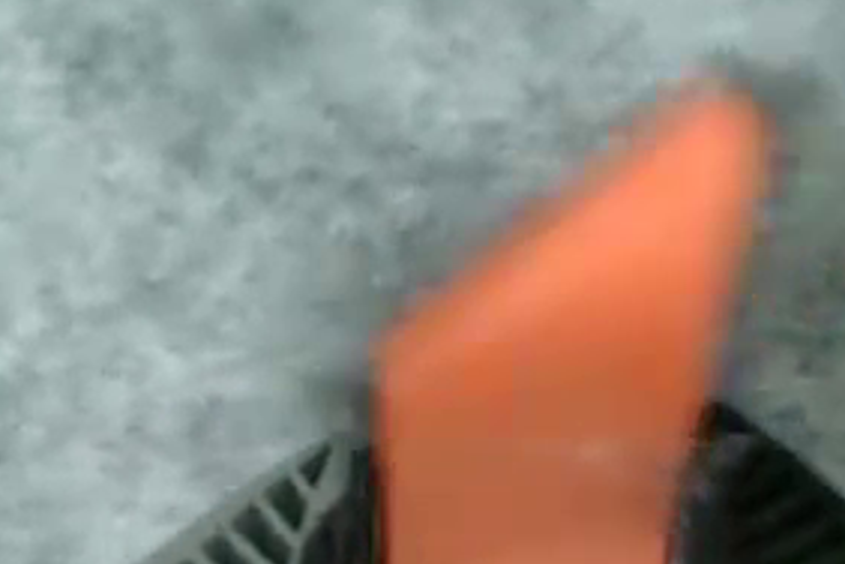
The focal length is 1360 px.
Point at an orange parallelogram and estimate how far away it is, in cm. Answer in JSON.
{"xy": [558, 367], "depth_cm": 11.4}
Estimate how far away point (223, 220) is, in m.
0.12
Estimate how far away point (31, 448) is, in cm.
13.2
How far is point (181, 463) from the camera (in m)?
0.13
